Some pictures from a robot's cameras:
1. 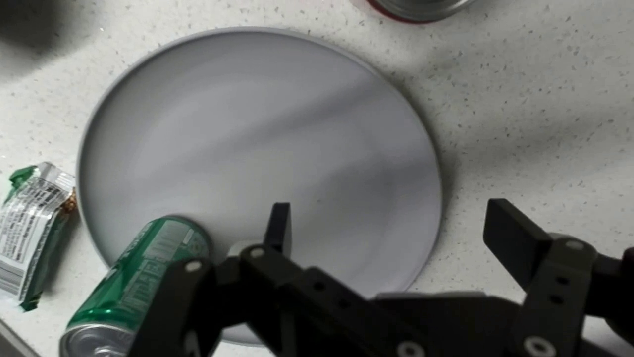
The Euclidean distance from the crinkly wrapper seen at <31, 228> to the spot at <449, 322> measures 296 mm.
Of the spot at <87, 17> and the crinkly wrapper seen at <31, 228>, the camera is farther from the crinkly wrapper seen at <31, 228>.
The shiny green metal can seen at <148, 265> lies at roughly 229 mm from the camera.
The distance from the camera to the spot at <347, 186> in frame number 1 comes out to 274 mm.
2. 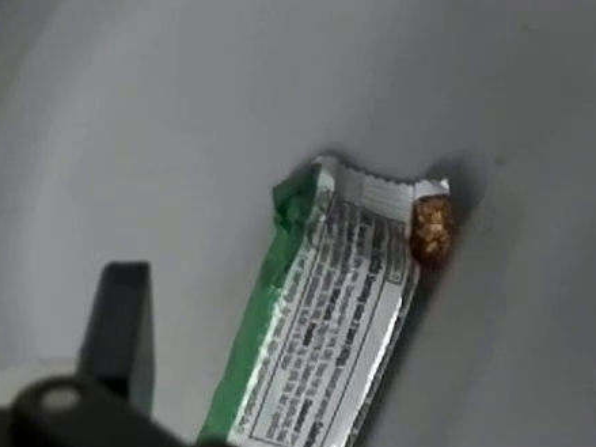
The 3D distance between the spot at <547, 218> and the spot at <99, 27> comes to 135 mm.
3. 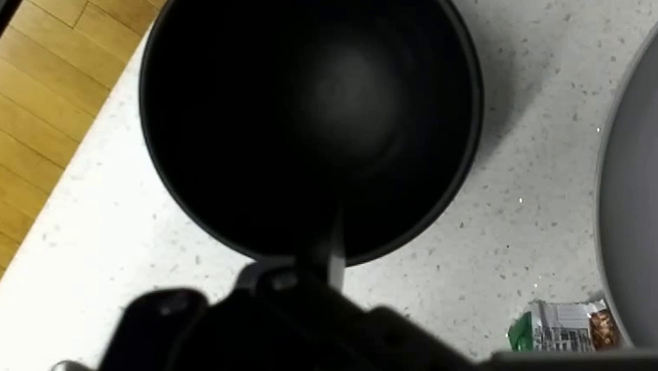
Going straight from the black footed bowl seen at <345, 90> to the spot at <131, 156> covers 104 mm.
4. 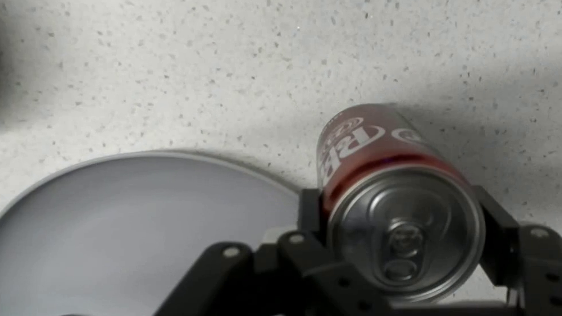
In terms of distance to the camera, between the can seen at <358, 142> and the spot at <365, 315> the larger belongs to the can seen at <358, 142>.
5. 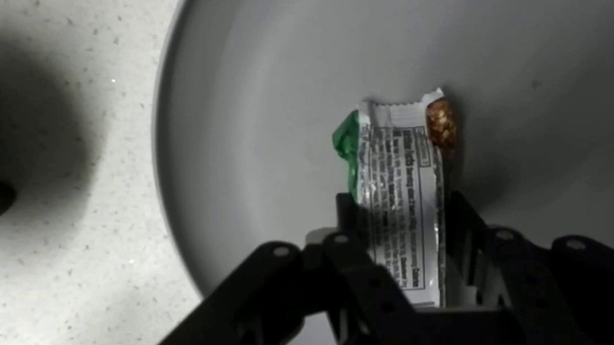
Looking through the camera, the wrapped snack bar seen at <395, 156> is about 156 mm away.
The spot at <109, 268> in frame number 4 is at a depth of 280 mm.
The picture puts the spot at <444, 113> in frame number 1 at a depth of 253 mm.
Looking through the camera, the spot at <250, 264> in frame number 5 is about 114 mm away.
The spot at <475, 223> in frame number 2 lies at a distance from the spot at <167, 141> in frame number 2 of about 89 mm.
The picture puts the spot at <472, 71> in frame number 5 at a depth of 164 mm.
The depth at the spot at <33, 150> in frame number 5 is 202 mm.
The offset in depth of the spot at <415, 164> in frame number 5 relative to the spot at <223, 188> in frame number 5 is -34 mm.
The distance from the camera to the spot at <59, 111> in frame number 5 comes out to 196 mm.
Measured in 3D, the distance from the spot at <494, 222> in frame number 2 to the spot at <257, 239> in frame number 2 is 67 mm.
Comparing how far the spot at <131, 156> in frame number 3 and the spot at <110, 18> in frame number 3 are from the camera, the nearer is the spot at <131, 156> in frame number 3.
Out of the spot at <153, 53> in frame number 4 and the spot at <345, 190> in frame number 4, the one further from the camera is the spot at <153, 53> in frame number 4.
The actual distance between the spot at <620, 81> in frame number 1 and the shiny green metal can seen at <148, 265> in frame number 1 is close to 334 mm.
